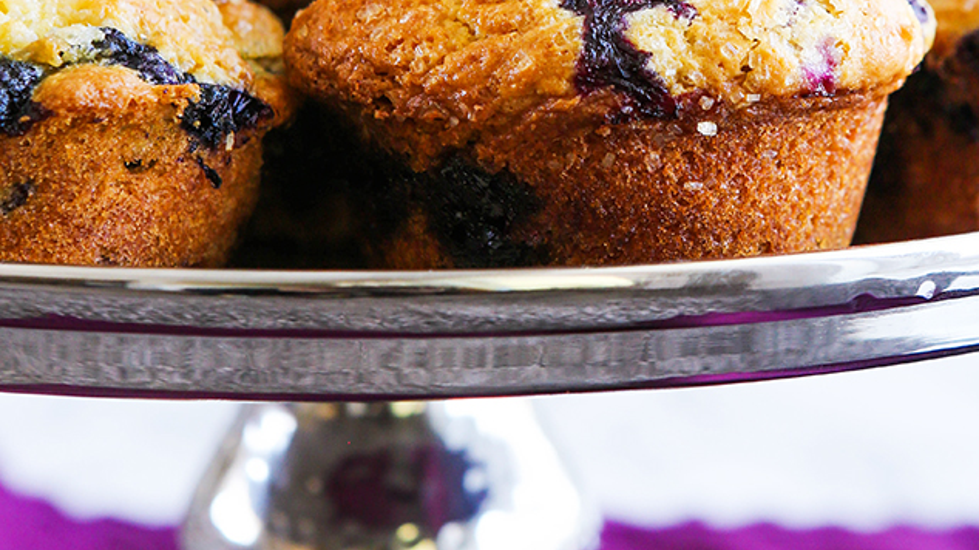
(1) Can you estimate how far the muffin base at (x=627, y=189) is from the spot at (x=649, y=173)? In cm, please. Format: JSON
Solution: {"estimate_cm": 0.3}
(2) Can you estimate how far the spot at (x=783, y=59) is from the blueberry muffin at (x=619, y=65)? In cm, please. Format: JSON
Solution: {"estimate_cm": 1.9}
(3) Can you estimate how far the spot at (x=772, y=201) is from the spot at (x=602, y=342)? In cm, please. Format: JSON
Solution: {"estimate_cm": 4.3}
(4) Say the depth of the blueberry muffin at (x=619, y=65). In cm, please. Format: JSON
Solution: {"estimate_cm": 34.7}
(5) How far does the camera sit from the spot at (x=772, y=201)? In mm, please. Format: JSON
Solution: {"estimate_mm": 360}
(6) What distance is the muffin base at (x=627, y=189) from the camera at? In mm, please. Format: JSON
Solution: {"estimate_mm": 353}
